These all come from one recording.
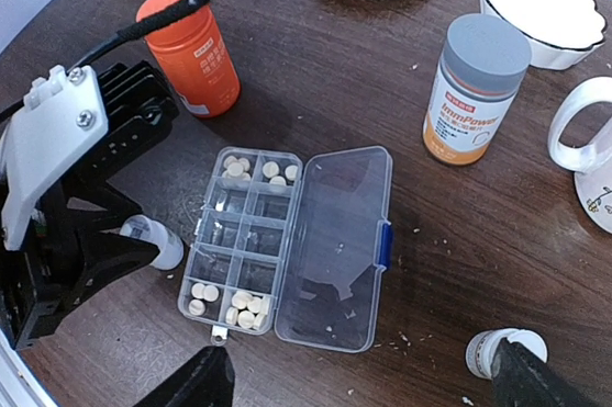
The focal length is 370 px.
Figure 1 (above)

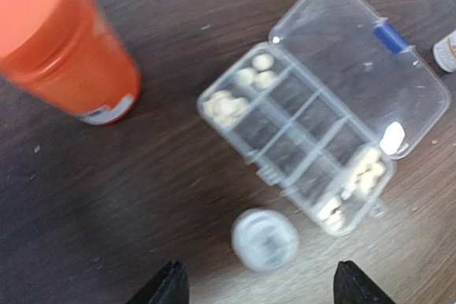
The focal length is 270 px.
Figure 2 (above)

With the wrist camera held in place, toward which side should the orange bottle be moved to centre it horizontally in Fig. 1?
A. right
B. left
A
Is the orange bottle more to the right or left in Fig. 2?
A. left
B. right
A
